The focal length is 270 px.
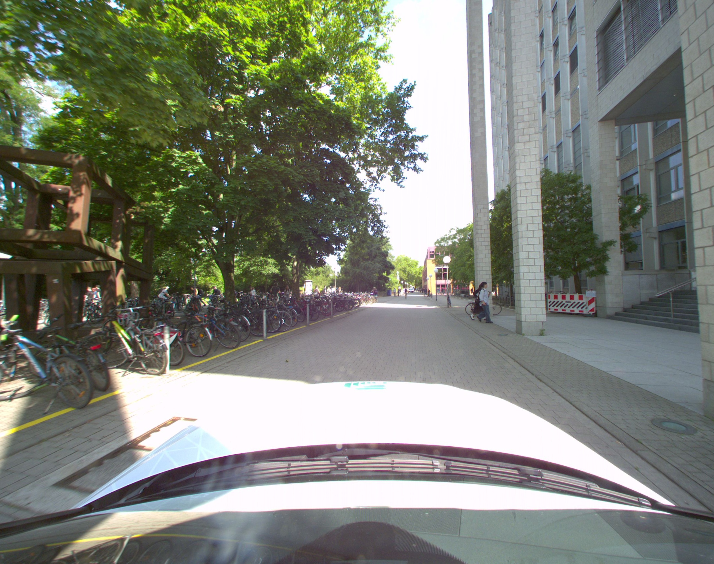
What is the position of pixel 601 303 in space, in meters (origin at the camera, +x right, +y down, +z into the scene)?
(11.07, 1.07, 12.36)

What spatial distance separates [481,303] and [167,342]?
1024cm

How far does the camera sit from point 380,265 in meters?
45.8

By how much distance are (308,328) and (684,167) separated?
29.7ft

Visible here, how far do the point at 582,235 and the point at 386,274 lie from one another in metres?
45.4

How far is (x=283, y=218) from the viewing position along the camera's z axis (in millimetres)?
8892

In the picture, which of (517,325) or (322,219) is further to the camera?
(322,219)

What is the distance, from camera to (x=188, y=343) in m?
5.38

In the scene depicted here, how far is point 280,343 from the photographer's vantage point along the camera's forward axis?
6.94 metres

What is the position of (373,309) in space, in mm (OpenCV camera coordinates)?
(782, 2010, 18651)

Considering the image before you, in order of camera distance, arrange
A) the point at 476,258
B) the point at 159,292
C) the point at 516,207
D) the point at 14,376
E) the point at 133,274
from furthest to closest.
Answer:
the point at 159,292, the point at 476,258, the point at 133,274, the point at 516,207, the point at 14,376

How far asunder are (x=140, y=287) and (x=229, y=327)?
246 inches

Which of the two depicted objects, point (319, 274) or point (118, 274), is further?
point (319, 274)

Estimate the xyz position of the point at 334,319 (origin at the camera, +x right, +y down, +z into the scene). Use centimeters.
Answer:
(-126, 179, 1235)

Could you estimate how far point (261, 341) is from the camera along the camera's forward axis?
7210mm

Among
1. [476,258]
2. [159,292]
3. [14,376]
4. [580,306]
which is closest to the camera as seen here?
[14,376]

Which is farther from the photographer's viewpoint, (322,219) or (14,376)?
(322,219)

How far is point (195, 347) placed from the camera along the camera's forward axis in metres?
5.63

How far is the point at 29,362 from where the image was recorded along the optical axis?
11.4 ft

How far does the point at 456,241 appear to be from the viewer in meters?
47.5

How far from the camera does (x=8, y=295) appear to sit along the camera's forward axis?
23.0 ft

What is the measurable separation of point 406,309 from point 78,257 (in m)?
15.9

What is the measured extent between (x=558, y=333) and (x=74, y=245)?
42.7 ft
